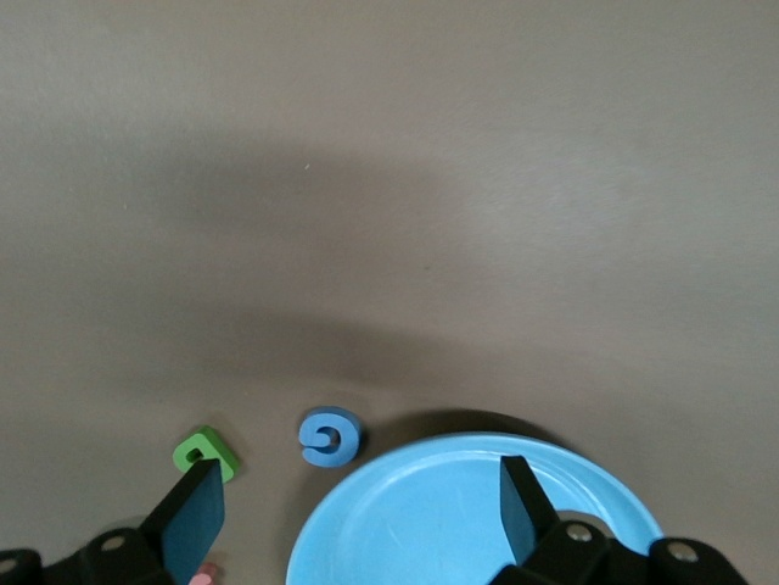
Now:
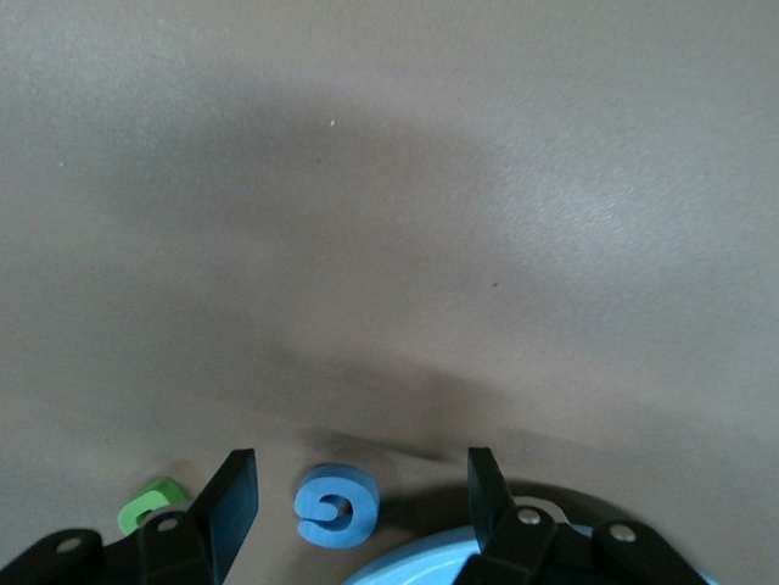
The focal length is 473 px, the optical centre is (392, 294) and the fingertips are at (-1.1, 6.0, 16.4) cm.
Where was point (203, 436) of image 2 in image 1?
[231, 393]
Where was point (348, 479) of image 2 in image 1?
[336, 414]
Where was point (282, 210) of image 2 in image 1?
[277, 227]
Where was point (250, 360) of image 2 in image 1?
[261, 333]
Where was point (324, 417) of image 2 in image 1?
[317, 371]
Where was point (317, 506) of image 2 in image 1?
[315, 436]
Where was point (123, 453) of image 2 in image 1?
[173, 410]
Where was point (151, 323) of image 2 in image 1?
[190, 312]
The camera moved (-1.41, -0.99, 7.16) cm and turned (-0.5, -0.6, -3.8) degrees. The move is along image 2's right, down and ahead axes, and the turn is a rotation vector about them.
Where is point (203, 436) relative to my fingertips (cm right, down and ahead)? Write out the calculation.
Same point in image 1: (231, 393)
Lens distortion: small
Without the rotation = (231, 393) rotated by (0.5, 0.6, 3.8) degrees = (231, 378)
Disparity in y = 378 - 436 = -58 px
Pixels from centre = 378 - 294 = 84 px
Depth = (focal length × move down - pixels from centre × move ahead) / disparity = (473 × (-0.99) - 84 × 7.16) / (-58) = (-468.27 - 601.44) / (-58) = -1069.71 / (-58) = 18.4 cm
Right of the camera = (x - centre x) × depth / focal length = (203 - 392) × 18.4 / 473 = -7.4 cm
Down from the camera = (y - centre y) × depth / focal length = (436 - 294) × 18.4 / 473 = 5.5 cm
From the fingertips = (right, down, depth) - fingertips = (-7.4, 5.5, 18.4) - (-1.1, 6.0, 16.4) = (-6.3, -0.5, 2.0) cm
Between the fingers? no
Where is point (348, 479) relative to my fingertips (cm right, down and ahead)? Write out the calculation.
Same point in image 1: (336, 414)
Lens distortion: small
Without the rotation = (336, 414) rotated by (0.5, 0.6, 3.8) degrees = (333, 406)
Disparity in y = 406 - 479 = -73 px
Pixels from centre = 406 - 294 = 112 px
Depth = (focal length × move down - pixels from centre × move ahead) / disparity = (473 × (-0.99) - 112 × 7.16) / (-73) = (-468.27 - 801.92) / (-73) = -1270.19 / (-73) = 17.4 cm
Right of the camera = (x - centre x) × depth / focal length = (348 - 392) × 17.4 / 473 = -1.6 cm
Down from the camera = (y - centre y) × depth / focal length = (479 - 294) × 17.4 / 473 = 6.8 cm
From the fingertips = (right, down, depth) - fingertips = (-1.6, 6.8, 17.4) - (-1.1, 6.0, 16.4) = (-0.5, 0.8, 1.0) cm
Between the fingers? maybe
